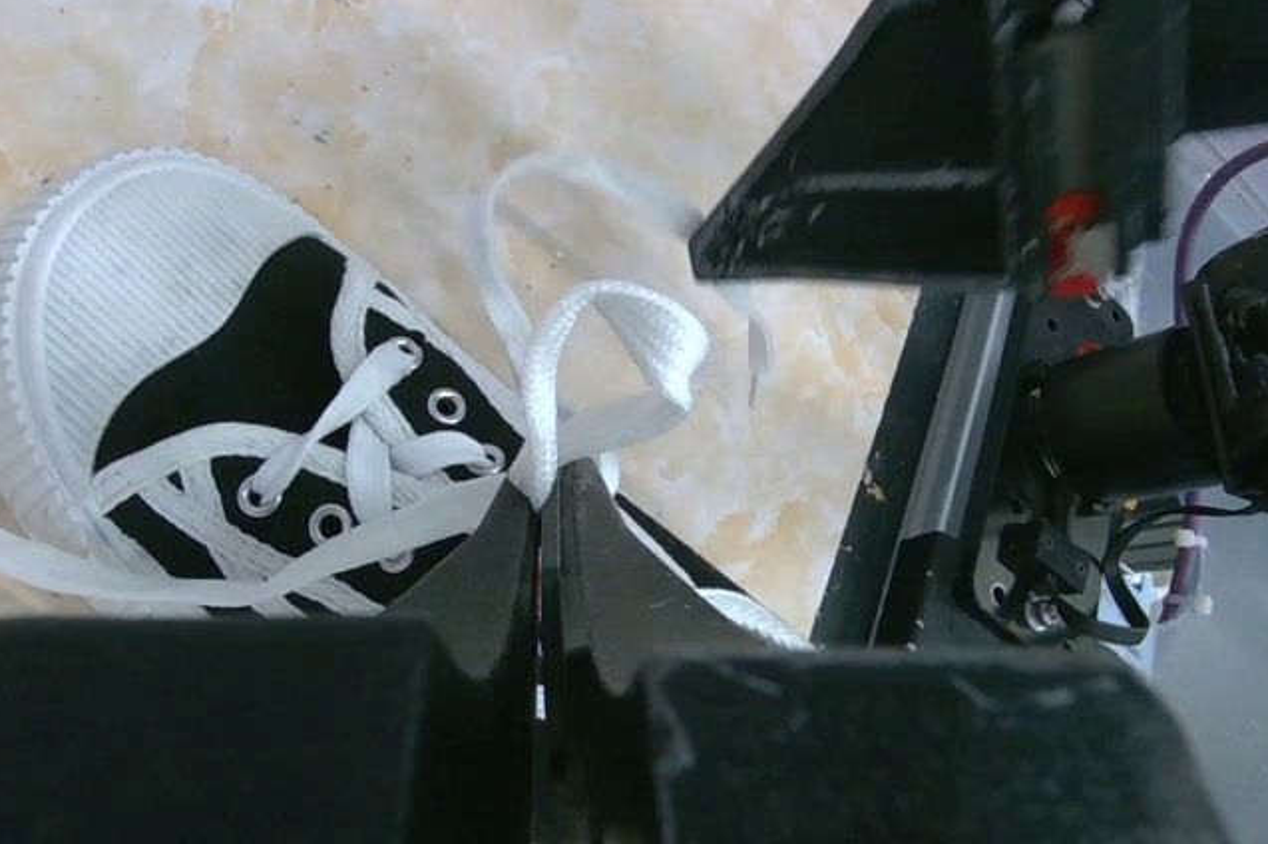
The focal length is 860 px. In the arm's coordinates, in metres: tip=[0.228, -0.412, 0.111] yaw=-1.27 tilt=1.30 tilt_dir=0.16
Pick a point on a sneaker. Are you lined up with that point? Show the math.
Sneaker: pixel (251, 440)
Spot straight below the gripper: (392, 561)
Offset right in the picture ≈ -0.045 m
Offset up in the picture ≈ 0.013 m
Picture right, in the arm's axes = (cos(yaw), sin(yaw)) = (cos(-1.27), sin(-1.27)) = (0.296, -0.955)
Picture up, in the arm's axes = (-sin(yaw), cos(yaw)) = (0.955, 0.296)
Move = offset right · picture right + offset up · picture up = -0.045 · (0.296, -0.955) + 0.013 · (0.955, 0.296) = (-0.001, 0.047) m
Goal = tip + move = (0.228, -0.412) + (-0.001, 0.047) = (0.227, -0.365) m
Distance to move = √((-0.001)² + 0.047²) = 0.047 m
Lined up (within 0.02 m)? 0.047 ≥ 0.02, so no
